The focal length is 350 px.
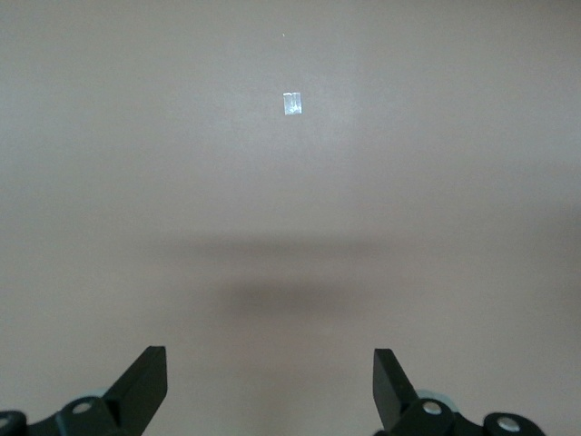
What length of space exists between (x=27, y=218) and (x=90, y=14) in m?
0.307

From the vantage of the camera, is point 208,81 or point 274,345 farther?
point 274,345

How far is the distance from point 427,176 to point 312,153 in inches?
6.80

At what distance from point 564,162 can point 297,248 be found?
1.366 feet

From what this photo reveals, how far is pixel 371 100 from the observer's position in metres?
0.498

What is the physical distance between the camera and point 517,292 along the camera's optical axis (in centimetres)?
55.2

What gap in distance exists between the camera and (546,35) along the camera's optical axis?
0.485m

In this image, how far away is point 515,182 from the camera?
0.521 meters

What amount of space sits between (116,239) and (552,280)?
680mm

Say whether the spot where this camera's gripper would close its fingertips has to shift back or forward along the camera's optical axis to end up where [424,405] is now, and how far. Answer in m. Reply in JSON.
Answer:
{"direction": "back", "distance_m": 0.059}

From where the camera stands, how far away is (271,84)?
1.619 ft

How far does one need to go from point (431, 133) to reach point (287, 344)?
39.0cm

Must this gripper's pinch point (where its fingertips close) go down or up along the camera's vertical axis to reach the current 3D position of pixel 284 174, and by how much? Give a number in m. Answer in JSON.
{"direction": "up", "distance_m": 0.131}

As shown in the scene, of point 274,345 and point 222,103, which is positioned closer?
point 222,103

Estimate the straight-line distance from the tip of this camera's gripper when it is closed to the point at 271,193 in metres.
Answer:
0.372

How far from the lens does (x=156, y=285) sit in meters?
0.545

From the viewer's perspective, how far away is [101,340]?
0.560 metres

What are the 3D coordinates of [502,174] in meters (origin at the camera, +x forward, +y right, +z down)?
(0.519, 0.311, -0.070)

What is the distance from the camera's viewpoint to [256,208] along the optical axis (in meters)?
0.525

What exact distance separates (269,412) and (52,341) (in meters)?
0.370

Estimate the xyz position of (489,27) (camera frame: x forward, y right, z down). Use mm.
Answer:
(483, 272, -269)

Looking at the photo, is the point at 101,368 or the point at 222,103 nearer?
the point at 222,103

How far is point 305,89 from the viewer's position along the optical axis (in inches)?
19.50

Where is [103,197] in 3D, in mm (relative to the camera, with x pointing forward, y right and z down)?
(520, -281, -36)

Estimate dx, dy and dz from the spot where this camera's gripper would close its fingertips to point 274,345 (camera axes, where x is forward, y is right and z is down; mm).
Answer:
(399, -20, 136)
